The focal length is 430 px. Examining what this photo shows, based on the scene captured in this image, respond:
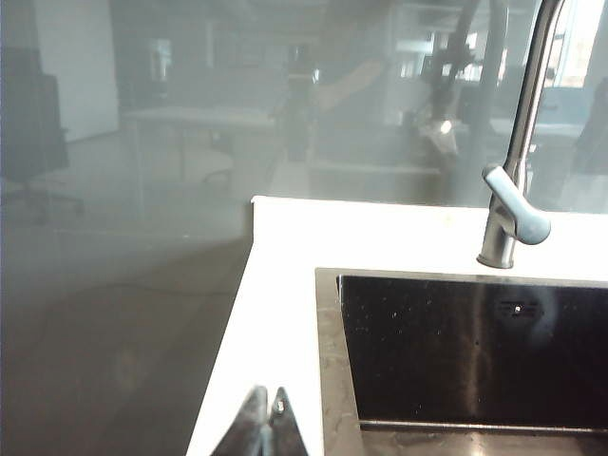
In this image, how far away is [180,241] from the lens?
0.643m

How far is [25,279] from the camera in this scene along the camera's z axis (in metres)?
0.655

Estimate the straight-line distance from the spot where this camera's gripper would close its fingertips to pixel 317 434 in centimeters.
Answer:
19.2

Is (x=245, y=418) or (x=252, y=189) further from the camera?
(x=252, y=189)

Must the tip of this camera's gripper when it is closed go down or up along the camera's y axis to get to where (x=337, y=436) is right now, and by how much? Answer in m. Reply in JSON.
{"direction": "down", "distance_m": 0.088}

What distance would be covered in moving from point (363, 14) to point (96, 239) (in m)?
0.487

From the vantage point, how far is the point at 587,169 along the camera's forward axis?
2.055 feet

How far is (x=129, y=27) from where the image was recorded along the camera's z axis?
0.548 meters

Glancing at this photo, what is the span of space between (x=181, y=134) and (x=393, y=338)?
390mm

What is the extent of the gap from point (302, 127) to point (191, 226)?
218mm

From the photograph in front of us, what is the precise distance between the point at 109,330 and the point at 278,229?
320mm

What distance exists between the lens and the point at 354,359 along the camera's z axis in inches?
20.95

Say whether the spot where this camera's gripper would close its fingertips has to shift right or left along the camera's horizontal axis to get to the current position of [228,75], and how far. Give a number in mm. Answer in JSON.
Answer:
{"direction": "left", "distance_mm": 101}

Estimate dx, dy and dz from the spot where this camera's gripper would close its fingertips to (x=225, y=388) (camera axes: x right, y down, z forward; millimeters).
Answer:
(-52, 75, 212)

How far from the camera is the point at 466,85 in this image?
587 millimetres

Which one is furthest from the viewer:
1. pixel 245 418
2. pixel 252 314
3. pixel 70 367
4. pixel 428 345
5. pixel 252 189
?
pixel 70 367

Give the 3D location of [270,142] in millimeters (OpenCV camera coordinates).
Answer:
(-59, -122, 603)

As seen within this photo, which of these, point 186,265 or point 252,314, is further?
point 186,265

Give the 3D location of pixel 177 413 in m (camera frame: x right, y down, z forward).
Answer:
(-0.230, 0.315, 0.739)

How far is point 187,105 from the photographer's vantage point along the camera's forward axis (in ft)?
1.913

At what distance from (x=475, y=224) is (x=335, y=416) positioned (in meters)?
0.431

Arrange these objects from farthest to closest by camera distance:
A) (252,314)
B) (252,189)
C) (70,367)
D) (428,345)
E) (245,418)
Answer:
(70,367) → (252,189) → (428,345) → (252,314) → (245,418)

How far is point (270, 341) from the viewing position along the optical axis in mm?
364

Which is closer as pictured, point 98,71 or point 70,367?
point 98,71

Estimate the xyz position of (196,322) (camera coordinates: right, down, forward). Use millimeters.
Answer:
(-184, 148, 686)

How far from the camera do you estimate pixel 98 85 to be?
0.570 metres

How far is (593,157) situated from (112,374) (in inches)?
31.91
